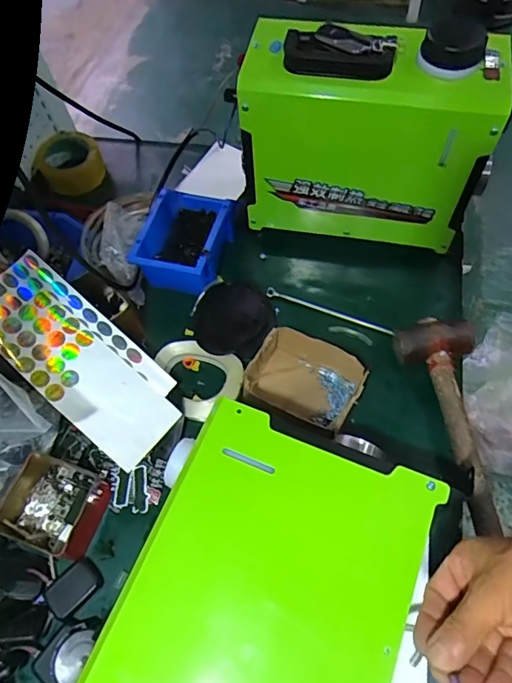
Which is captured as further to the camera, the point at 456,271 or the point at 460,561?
the point at 456,271

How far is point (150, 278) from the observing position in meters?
0.728

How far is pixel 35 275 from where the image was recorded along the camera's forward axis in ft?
2.066

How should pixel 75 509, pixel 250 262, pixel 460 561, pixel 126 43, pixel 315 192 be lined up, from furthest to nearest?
1. pixel 126 43
2. pixel 250 262
3. pixel 315 192
4. pixel 75 509
5. pixel 460 561

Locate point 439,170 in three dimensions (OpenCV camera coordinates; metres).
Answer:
(0.224, -0.208, 0.597)

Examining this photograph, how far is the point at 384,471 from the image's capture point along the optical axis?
46.8 centimetres

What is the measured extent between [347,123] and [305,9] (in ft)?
5.987

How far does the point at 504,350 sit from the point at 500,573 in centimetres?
107.0

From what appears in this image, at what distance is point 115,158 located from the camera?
891mm

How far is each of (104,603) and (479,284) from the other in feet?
4.824

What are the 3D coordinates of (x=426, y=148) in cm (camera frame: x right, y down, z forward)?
(19.8, -22.4, 57.0)

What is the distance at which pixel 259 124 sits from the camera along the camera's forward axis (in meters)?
0.585

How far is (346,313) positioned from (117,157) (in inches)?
20.37

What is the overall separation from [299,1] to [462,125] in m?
1.935

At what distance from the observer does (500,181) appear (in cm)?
174.7

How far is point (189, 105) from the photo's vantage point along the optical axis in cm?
178.1

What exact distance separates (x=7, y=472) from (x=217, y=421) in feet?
0.956

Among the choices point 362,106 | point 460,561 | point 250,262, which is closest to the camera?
point 460,561

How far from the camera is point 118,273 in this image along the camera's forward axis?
27.90 inches

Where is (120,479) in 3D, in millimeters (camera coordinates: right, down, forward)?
(-170, 172, 613)

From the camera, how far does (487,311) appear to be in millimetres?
1569

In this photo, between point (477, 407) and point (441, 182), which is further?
point (477, 407)

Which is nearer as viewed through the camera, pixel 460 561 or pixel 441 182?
pixel 460 561
